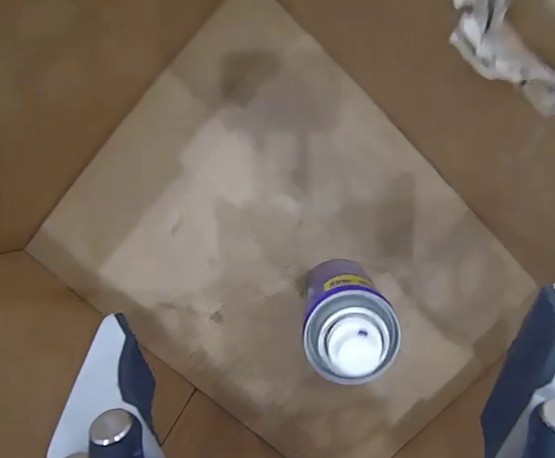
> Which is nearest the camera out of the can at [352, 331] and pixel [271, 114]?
the can at [352, 331]
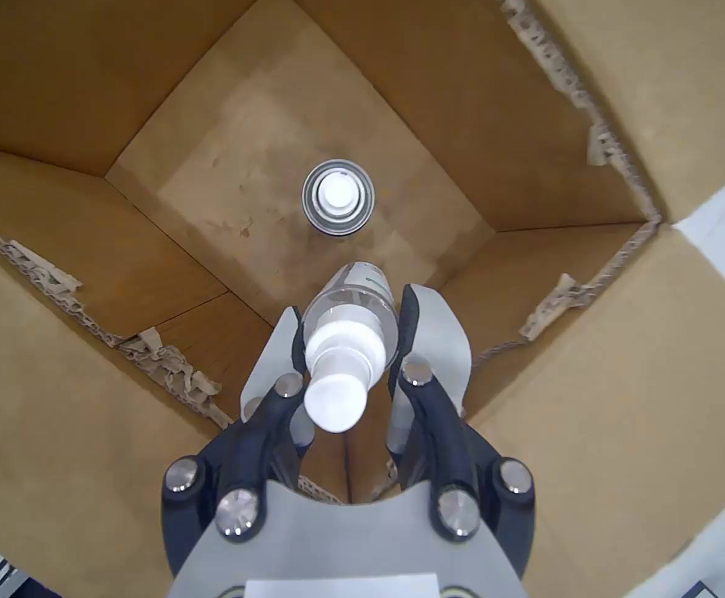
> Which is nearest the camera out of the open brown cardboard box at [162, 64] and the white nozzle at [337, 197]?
the white nozzle
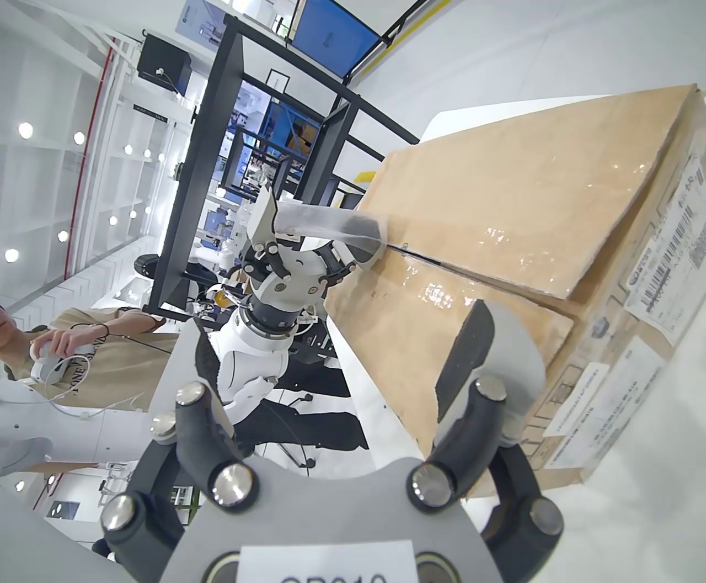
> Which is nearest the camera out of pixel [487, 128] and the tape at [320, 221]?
pixel [487, 128]
